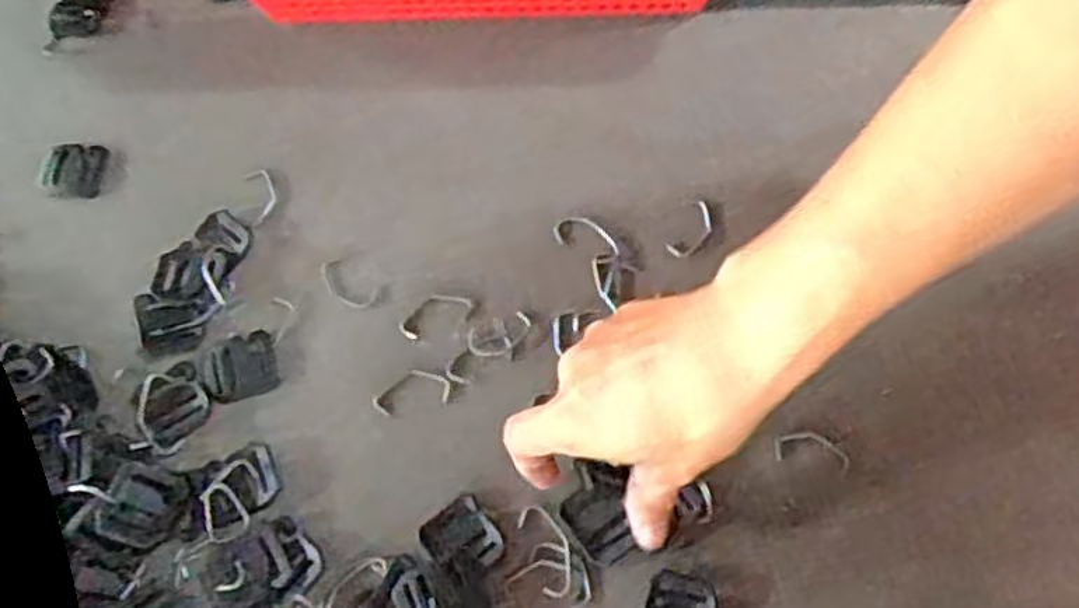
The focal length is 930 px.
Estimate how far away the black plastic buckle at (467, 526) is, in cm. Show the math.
Edge pixels: (445, 507), (491, 566)
True span ≈ 3.3 cm
Span in pixels = √((491 − 445)² + (566 − 507)²) = 75 px
Distance from the camera = focal length × true span ÷ span in pixels = 930 × 3.3 ÷ 75 = 40.9 cm
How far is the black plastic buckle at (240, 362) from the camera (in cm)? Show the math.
Edge pixels: (201, 376), (277, 359)
True span ≈ 3.8 cm
Span in pixels = √((277 − 201)² + (376 − 359)²) = 78 px
Distance from the camera = focal length × true span ÷ span in pixels = 930 × 3.8 ÷ 78 = 45.3 cm
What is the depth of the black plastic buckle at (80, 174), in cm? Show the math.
Edge pixels: (40, 172), (107, 171)
True span ≈ 3.6 cm
Span in pixels = √((107 − 40)² + (172 − 171)²) = 67 px
Distance from the camera = focal length × true span ÷ span in pixels = 930 × 3.6 ÷ 67 = 50.0 cm
